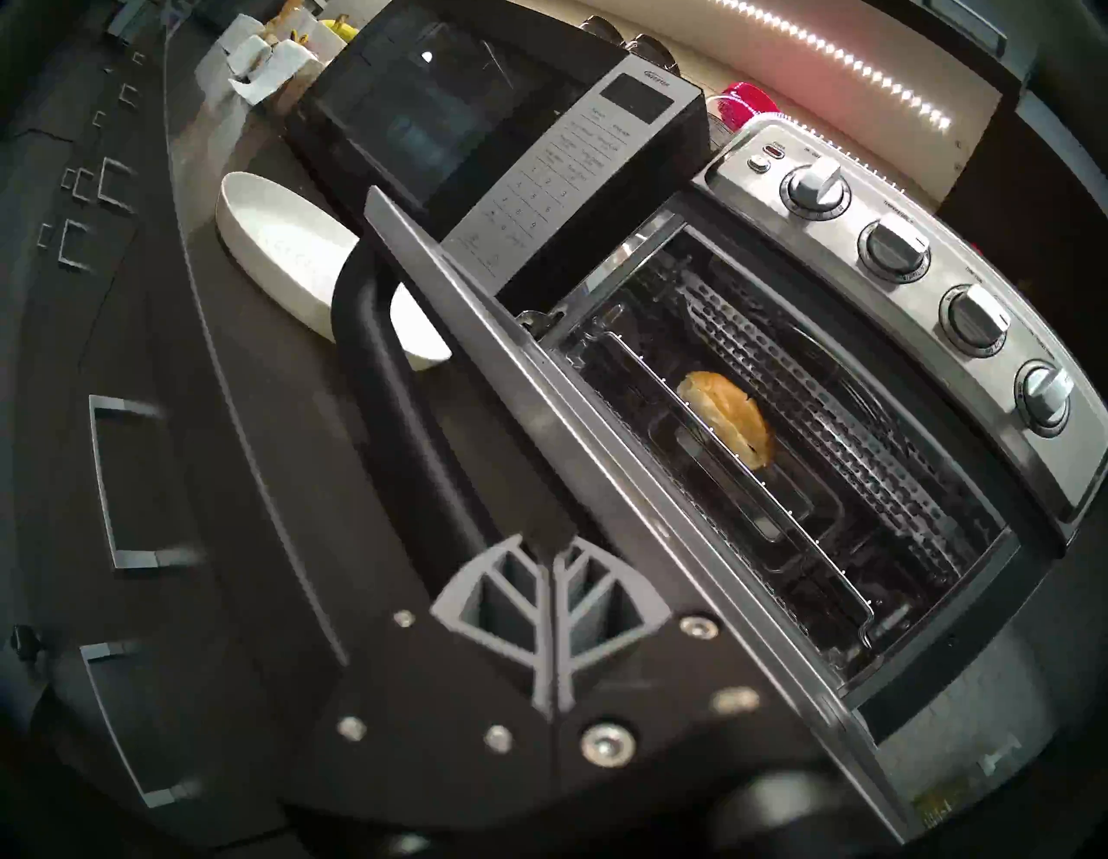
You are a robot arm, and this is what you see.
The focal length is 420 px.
1. width of the bagel located at (729, 418) in centimeters? Leave out the unit.
3.9
2. Need the closer of the black bar handle located at (383, 384) and the bagel located at (729, 418) to the camera.
black bar handle
3. What is the real-world size of the bagel located at (729, 418) at its longest in centimeters? Leave out the unit.
9.7
